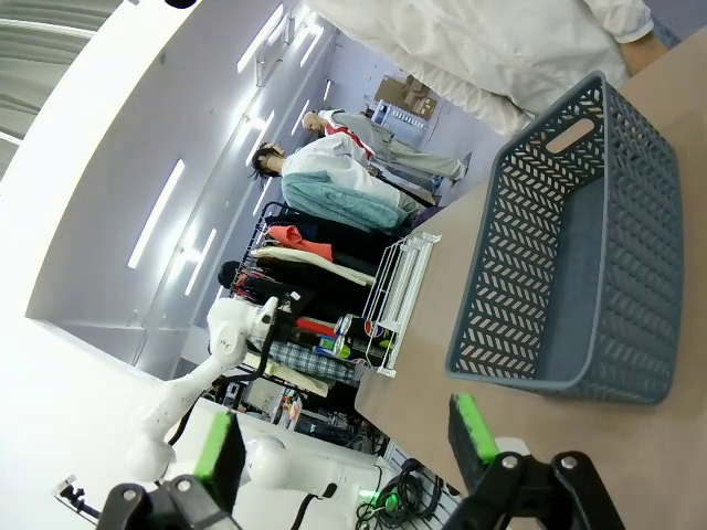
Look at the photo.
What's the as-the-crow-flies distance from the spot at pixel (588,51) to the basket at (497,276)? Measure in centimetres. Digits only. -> 39.5
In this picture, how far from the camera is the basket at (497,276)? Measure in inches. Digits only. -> 19.0
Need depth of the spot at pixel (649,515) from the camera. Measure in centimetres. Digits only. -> 22.5
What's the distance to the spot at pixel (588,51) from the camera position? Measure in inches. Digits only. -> 18.7
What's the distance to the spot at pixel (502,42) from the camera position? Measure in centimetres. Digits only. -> 52.2
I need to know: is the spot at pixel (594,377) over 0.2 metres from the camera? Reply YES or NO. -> YES.
